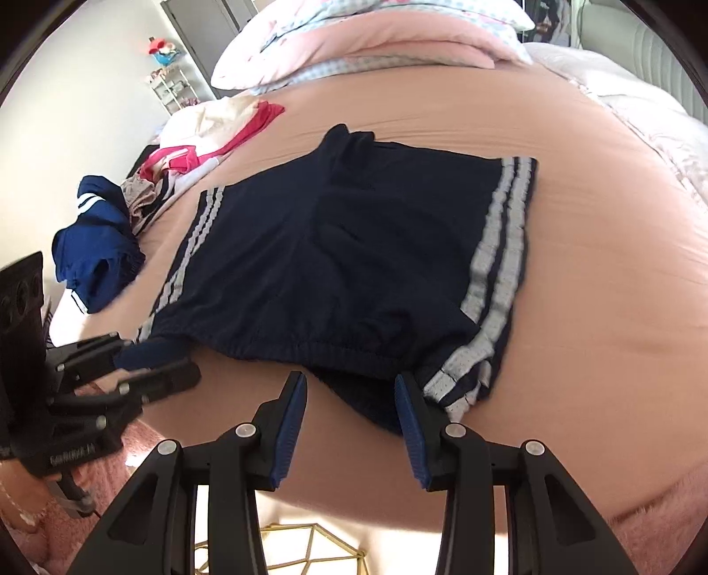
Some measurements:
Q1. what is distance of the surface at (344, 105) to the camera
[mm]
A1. 404

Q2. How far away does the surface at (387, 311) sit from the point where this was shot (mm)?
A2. 154

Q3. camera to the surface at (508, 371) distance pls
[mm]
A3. 130

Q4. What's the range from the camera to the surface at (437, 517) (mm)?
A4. 101

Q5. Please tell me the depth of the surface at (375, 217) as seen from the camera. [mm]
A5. 206

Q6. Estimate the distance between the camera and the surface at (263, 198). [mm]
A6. 281

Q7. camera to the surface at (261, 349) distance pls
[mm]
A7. 172

